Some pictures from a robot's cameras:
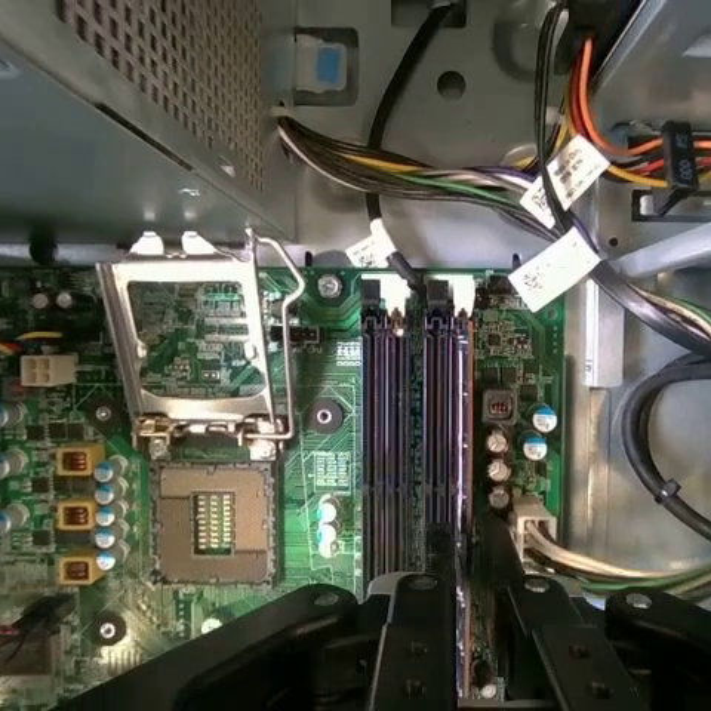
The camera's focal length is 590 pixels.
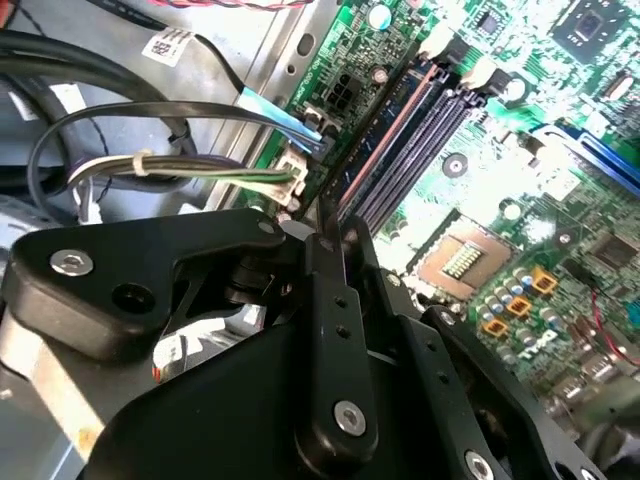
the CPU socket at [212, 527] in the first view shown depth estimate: 19.8cm
